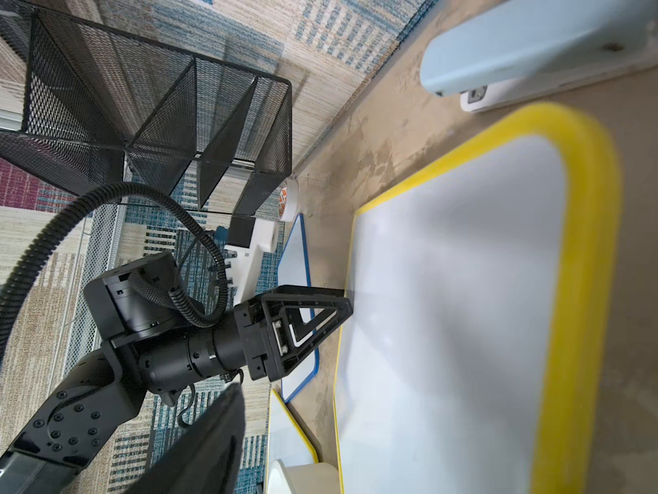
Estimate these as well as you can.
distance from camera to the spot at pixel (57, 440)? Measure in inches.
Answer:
9.9
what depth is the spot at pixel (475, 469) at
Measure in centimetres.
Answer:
7.9
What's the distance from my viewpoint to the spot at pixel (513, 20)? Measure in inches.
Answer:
4.7
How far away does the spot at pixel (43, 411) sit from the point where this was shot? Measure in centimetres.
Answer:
24.9
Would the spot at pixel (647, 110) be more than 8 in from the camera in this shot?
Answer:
no
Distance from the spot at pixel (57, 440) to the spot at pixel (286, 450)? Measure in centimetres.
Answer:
34.2
